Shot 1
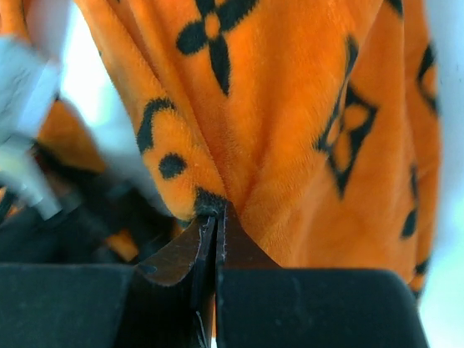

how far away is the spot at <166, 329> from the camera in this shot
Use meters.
About 0.051 m.
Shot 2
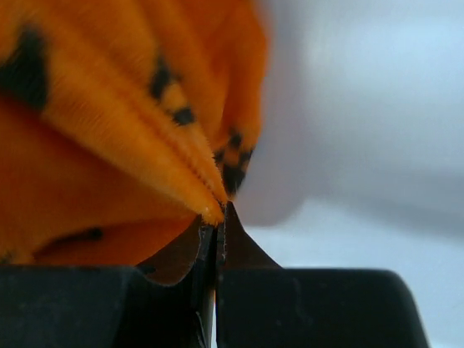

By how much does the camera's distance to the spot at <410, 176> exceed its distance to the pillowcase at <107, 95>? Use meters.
About 0.022 m.
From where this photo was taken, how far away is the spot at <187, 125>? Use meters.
About 0.148 m.
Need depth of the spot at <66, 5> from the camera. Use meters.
About 0.127 m.
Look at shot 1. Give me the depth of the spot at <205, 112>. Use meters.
About 0.230 m.
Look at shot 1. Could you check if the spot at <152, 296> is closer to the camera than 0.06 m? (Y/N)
Y.
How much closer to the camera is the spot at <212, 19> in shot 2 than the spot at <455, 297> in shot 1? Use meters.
0.080 m.
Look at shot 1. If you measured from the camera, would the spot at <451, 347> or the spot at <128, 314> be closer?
The spot at <128, 314>.
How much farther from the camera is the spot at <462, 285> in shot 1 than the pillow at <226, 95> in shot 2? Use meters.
0.064 m.
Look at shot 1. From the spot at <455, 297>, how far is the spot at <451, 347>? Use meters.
About 0.038 m.
